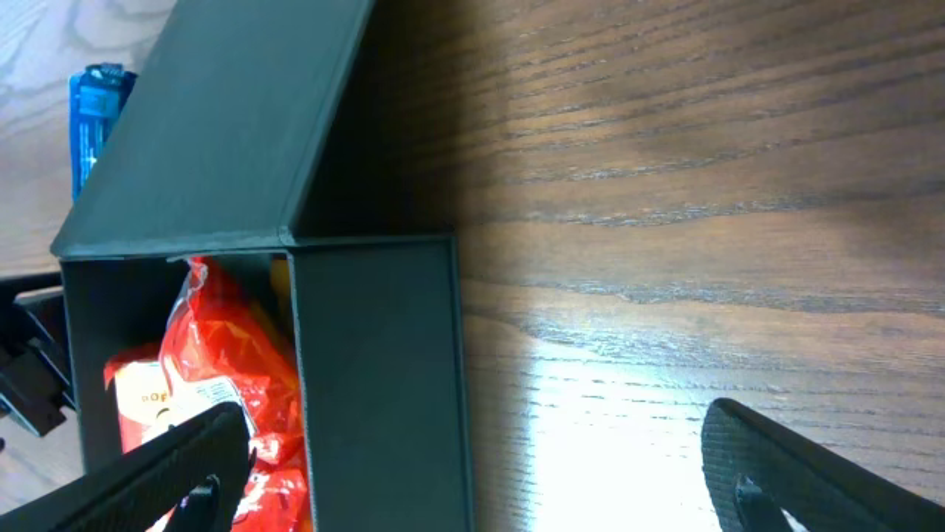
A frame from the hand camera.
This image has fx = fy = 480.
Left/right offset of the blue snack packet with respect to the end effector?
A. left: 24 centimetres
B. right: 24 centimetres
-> A.
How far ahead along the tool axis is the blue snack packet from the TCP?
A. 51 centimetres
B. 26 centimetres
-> B.
